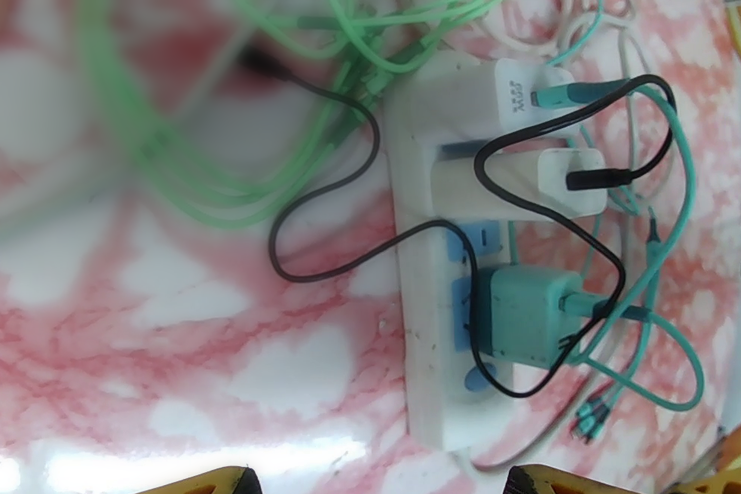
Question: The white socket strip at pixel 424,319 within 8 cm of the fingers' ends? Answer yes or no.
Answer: No.

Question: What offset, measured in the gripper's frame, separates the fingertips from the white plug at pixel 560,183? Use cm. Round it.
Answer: Right: 7 cm; up: 2 cm; forward: 10 cm.

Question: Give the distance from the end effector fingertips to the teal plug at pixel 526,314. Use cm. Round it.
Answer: Approx. 13 cm.

